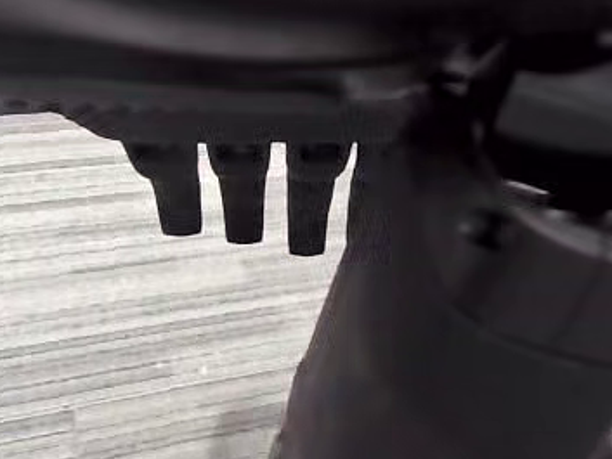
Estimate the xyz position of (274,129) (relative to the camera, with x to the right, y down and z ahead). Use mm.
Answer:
(-4, -12, 61)

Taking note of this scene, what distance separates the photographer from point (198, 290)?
27.30 inches

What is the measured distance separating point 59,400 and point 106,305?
127 millimetres

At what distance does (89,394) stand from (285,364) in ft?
0.801

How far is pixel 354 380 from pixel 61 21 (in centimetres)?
5.1

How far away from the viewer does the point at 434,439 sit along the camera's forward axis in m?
0.058

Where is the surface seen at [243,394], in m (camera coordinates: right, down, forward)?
(-0.078, 0.209, 0.644)

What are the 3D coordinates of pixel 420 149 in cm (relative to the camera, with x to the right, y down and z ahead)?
(1.2, -0.8, 5.4)

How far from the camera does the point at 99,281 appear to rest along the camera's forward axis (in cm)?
67.5

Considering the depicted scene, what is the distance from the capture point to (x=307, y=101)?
5.5cm

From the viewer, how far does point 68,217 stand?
706 millimetres

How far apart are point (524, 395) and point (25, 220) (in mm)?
758

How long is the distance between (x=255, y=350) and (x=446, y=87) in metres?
0.647

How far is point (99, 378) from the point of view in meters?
0.623

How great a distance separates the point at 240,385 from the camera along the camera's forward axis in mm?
648

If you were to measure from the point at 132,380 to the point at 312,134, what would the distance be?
640mm

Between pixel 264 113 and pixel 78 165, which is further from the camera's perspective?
pixel 78 165

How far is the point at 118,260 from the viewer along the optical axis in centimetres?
69.2

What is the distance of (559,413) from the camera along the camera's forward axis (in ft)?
0.169

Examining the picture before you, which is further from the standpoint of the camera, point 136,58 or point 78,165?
point 78,165
